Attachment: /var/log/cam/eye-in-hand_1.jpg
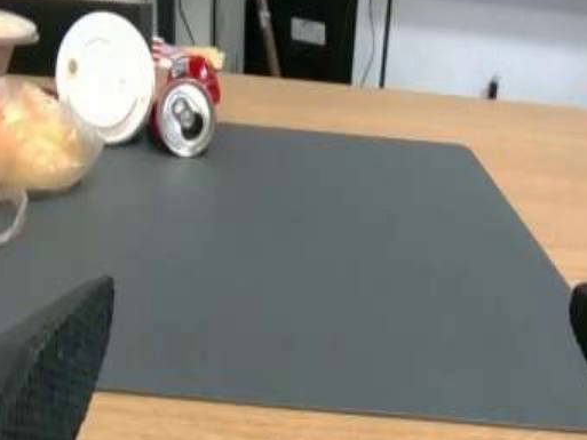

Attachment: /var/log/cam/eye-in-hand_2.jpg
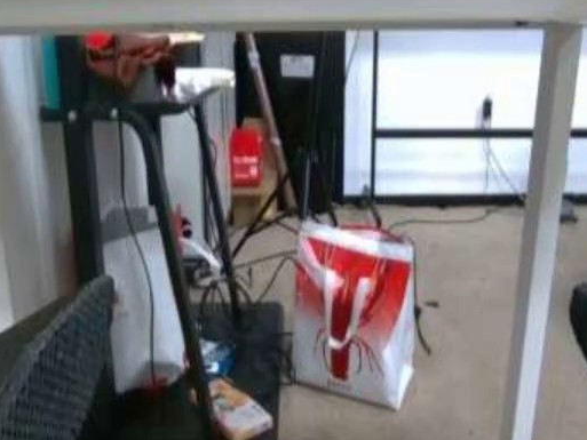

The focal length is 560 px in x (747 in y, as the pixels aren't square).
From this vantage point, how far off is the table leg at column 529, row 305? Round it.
Around 30 inches
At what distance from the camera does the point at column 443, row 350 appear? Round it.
Around 63 inches
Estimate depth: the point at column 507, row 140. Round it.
Around 116 inches
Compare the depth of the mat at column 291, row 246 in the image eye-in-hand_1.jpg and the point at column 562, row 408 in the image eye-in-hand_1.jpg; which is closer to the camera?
The point at column 562, row 408 in the image eye-in-hand_1.jpg
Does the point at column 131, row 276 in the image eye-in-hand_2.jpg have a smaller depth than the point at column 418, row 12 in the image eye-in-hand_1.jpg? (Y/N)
Y
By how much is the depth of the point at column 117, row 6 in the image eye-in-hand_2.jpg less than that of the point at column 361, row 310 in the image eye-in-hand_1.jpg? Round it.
2 inches
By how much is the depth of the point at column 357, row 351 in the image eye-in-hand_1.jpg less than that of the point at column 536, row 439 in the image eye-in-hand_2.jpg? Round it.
37 inches
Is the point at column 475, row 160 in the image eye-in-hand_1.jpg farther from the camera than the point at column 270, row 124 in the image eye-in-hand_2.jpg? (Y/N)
N
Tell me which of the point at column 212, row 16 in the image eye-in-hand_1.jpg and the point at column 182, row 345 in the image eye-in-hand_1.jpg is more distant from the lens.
The point at column 212, row 16 in the image eye-in-hand_1.jpg
